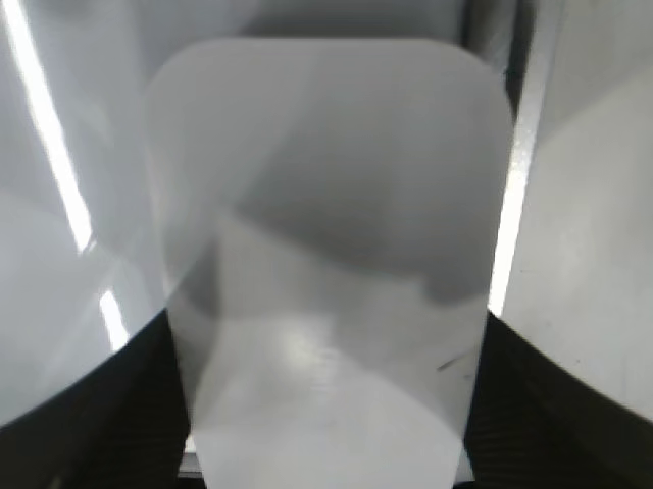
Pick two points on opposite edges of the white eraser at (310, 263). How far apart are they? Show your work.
Actual span ≈ 6.0 cm
Edge pixels: (169, 263), (491, 263)
Apparent span = 491 − 169 = 322 px
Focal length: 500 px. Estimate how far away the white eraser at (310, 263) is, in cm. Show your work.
Distance from the camera = focal length × actual span ÷ apparent span = 500 × 6.0 ÷ 322 = 9.3 cm
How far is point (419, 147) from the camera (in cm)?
8.5
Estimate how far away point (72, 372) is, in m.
0.18
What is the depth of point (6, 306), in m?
0.16
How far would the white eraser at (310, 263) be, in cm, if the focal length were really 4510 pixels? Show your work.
Distance from the camera = focal length × actual span ÷ apparent span = 4510 × 6.0 ÷ 322 = 84.0 cm
